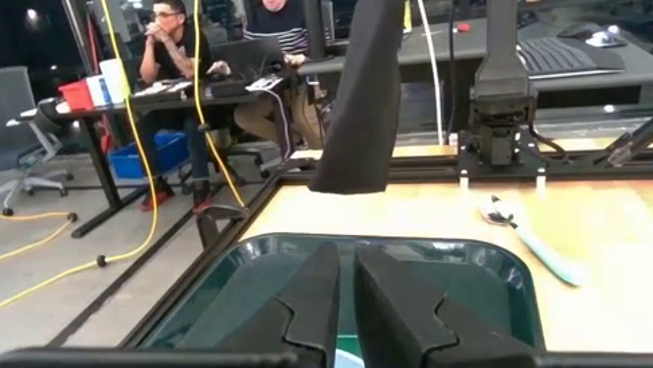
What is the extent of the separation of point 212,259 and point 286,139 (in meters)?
1.793

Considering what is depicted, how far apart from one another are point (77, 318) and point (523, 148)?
1.986 m

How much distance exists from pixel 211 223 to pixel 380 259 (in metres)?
0.593

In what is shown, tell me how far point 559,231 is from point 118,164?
11.217 ft

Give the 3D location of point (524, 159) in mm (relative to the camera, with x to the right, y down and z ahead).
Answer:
(308, -39, 691)

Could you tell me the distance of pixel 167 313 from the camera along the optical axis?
45.6 centimetres

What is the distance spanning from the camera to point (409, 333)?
2.60 inches

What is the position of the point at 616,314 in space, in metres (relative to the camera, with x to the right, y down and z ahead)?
(0.265, 0.120, 0.406)

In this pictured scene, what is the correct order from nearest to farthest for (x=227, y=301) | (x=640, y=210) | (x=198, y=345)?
(x=198, y=345)
(x=227, y=301)
(x=640, y=210)

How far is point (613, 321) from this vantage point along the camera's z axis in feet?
1.310

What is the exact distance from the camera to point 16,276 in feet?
7.818

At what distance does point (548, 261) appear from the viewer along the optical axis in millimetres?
481

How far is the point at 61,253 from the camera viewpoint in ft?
8.424

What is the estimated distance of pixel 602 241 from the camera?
0.511 metres

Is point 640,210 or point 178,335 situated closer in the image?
point 178,335

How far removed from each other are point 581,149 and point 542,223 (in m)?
0.213

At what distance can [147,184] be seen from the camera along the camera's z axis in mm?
3293

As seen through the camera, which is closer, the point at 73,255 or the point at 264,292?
the point at 264,292

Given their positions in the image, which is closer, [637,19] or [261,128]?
[261,128]

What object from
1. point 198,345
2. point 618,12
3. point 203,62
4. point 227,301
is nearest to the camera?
point 198,345

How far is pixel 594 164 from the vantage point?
2.126 ft

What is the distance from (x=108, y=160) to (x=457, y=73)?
2804 millimetres

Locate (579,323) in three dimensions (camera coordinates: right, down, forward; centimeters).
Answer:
(23.0, 12.7, 40.2)
